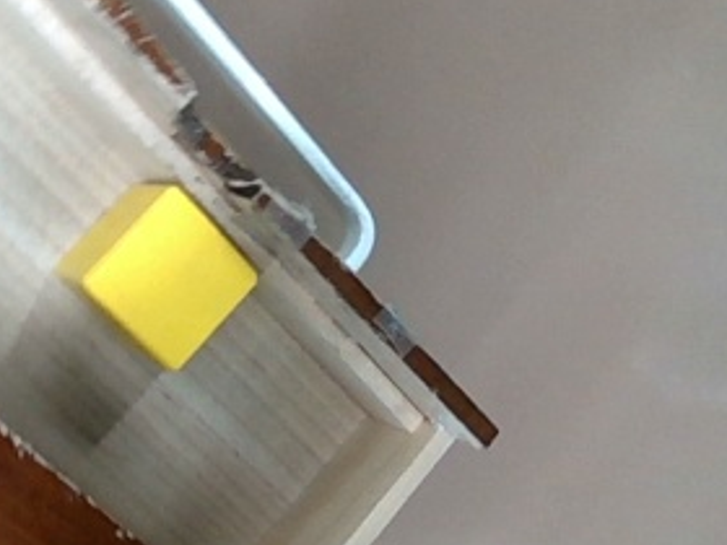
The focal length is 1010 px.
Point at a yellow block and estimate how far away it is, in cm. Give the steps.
Pixel: (157, 263)
Opposite edges: (104, 215), (218, 324)
Size in pixels = √((218 - 104)² + (324 - 215)²) = 158 px
Physical size ≈ 6.1 cm
Distance = focal length · physical size / size in pixels = 1010 · 6.1 / 158 = 39.0 cm
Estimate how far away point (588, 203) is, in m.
0.64
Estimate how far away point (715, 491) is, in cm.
72.0
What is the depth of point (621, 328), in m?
0.67
